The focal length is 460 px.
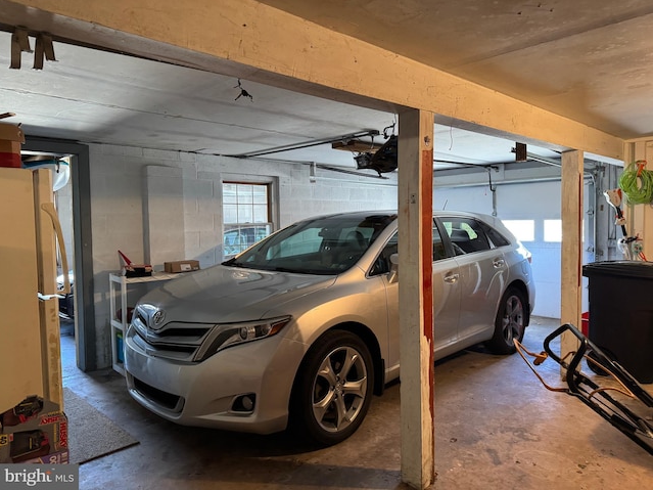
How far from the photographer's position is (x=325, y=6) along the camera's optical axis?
176cm

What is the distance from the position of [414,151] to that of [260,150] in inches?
140

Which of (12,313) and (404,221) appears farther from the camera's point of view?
(404,221)

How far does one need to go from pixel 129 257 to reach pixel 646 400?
486cm

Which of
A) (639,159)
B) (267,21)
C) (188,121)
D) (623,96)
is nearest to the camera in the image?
(267,21)

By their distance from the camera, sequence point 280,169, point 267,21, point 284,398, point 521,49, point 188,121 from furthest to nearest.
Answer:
point 280,169, point 188,121, point 284,398, point 521,49, point 267,21

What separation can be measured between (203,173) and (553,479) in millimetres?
4842

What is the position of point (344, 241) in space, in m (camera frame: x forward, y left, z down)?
(3.80, -0.15, -0.03)

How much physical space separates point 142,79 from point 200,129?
1535 mm

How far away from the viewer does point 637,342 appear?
12.9ft

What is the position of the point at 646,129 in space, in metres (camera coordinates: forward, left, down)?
(4.41, -3.08, -1.11)

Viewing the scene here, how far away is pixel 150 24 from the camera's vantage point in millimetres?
1463

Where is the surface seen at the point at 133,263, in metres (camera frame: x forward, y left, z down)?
(5.24, 2.21, 0.21)

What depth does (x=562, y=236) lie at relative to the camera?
4.06 m

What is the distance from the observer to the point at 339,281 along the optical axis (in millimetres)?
3174

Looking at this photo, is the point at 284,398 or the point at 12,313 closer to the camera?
the point at 12,313

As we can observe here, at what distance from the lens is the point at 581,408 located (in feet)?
11.5

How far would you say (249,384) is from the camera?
2596mm

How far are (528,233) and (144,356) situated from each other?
6.21 meters

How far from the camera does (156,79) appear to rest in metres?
2.79

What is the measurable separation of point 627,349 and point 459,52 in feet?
10.4

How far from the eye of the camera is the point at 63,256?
2116mm
